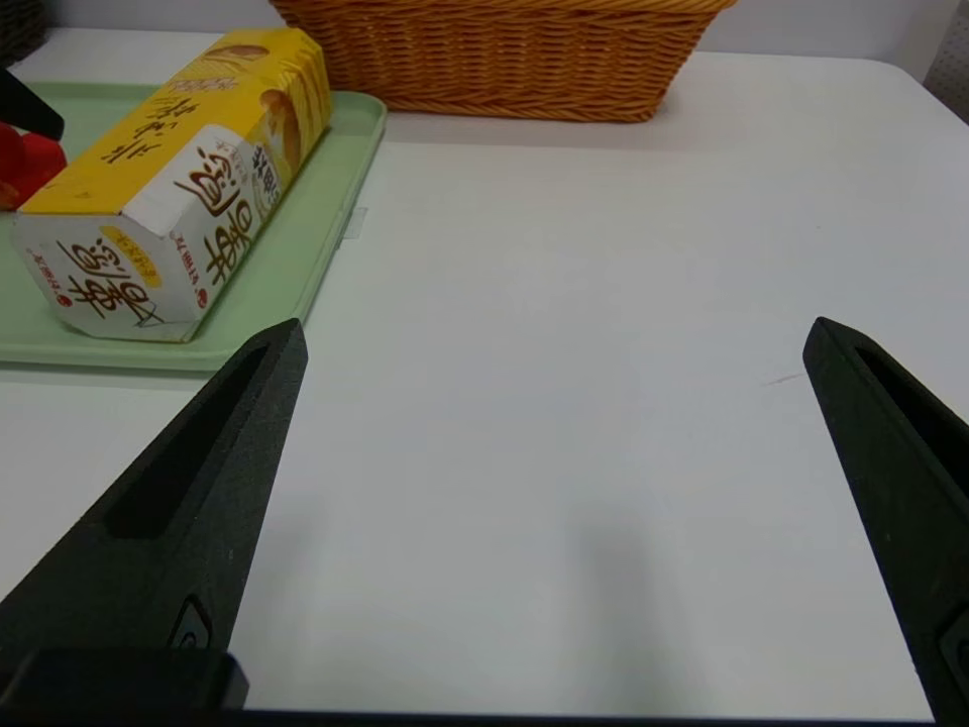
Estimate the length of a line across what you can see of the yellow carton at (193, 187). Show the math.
Real span: about 7.4 cm
Edge pixels: (131, 114), (247, 250)
Apparent span = sqrt((247 - 131)^2 + (250 - 114)^2) = 179 px
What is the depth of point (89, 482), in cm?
22.2
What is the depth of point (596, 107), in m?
0.436
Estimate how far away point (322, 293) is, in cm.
30.1
